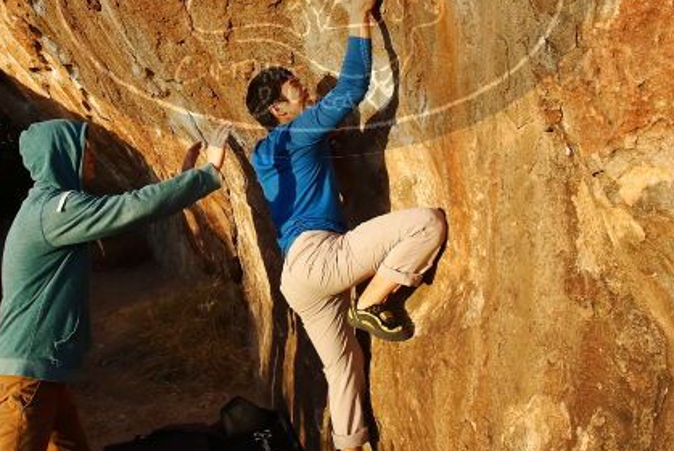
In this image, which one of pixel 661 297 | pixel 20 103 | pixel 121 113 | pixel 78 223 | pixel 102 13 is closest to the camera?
pixel 661 297

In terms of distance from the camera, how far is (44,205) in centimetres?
277

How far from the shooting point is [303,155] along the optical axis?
316 cm

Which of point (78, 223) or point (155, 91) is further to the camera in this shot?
point (155, 91)

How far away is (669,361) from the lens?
206 cm

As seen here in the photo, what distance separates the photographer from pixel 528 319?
245 centimetres

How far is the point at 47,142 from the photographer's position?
2.81 m

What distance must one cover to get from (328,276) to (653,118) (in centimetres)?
144

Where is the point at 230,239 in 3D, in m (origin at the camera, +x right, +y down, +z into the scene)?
(-0.66, 0.08, 5.34)

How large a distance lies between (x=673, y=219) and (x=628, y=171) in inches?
5.9

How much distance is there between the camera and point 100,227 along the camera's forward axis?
2.71 meters

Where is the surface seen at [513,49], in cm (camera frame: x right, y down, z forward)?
(49, -49, 235)

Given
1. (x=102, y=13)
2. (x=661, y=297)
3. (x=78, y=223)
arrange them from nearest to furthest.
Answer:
(x=661, y=297) → (x=78, y=223) → (x=102, y=13)

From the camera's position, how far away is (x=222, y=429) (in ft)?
14.5

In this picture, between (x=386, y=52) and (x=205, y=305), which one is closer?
(x=386, y=52)

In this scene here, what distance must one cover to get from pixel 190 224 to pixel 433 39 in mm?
3999

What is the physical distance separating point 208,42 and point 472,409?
75.9 inches

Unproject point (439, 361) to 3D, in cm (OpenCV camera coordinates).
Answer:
(34, 45, 290)

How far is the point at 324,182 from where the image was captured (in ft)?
10.5

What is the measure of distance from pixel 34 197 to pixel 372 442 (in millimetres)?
1587

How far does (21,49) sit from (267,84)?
2.80m

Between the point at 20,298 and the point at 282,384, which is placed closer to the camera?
the point at 20,298

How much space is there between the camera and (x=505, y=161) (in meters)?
2.49
